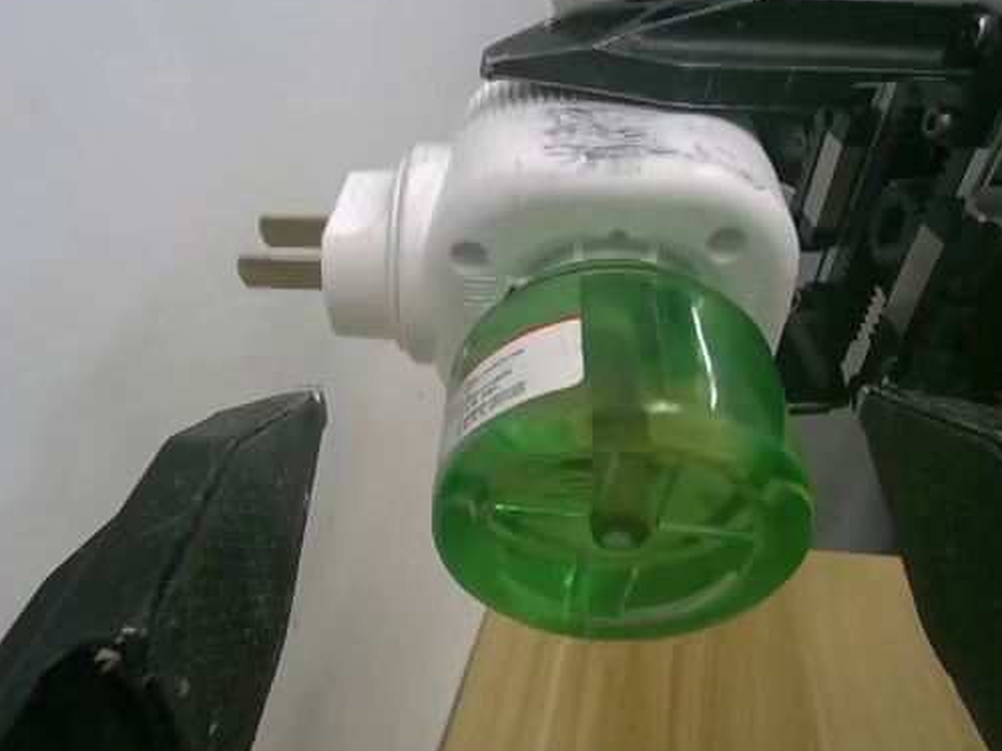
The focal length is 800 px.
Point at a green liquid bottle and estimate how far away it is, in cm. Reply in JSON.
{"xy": [613, 456], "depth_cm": 8.1}
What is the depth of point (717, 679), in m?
0.440
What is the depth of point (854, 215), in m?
0.127
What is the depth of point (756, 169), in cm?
9.8
